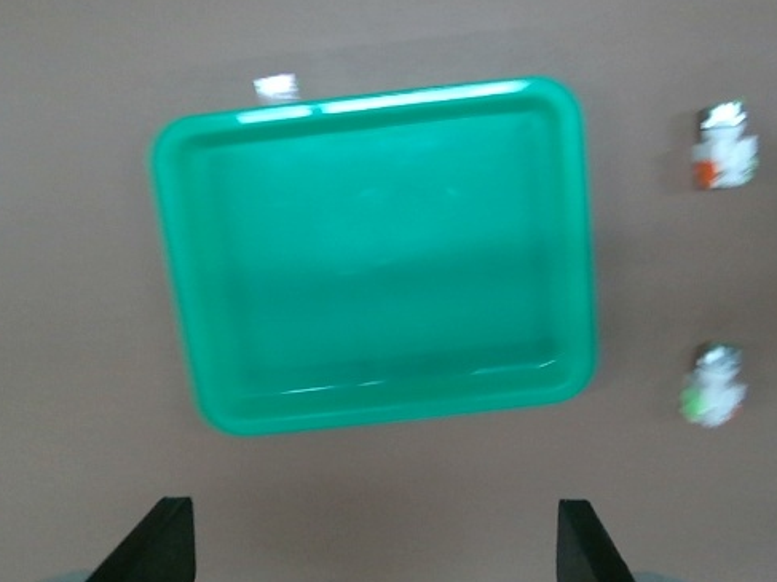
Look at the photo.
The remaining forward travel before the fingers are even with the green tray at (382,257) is 36 cm.
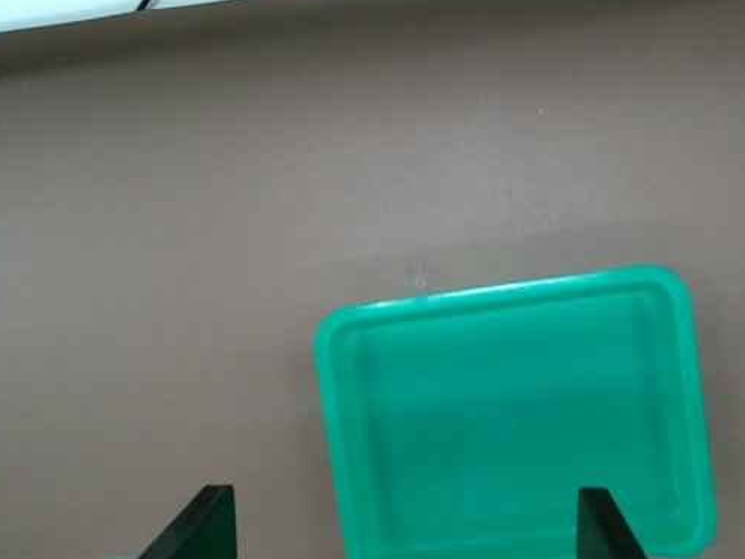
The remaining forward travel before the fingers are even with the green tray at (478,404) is 37 cm.
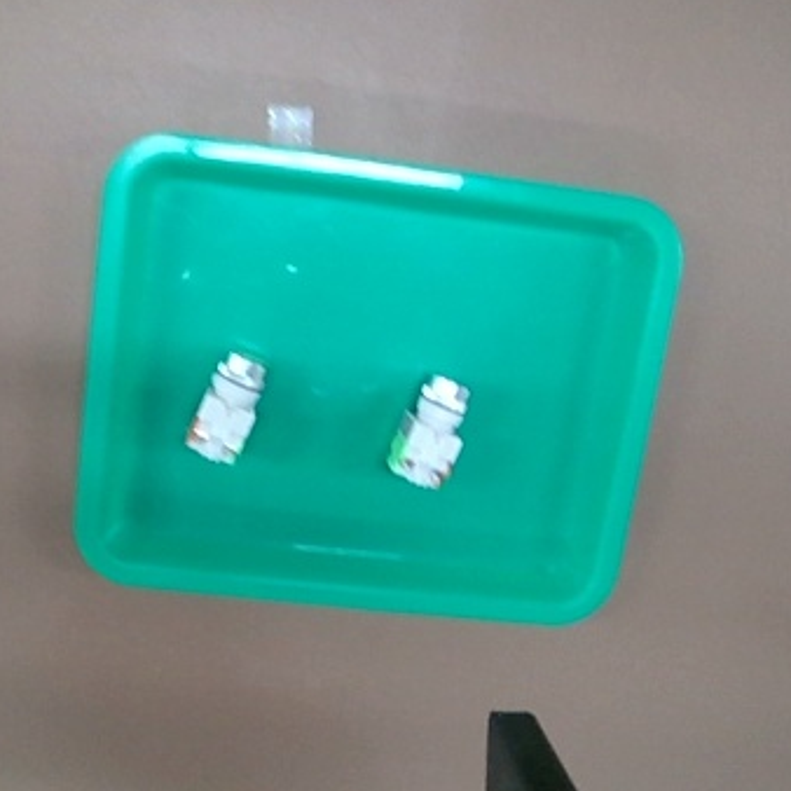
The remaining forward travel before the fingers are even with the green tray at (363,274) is 39 cm.
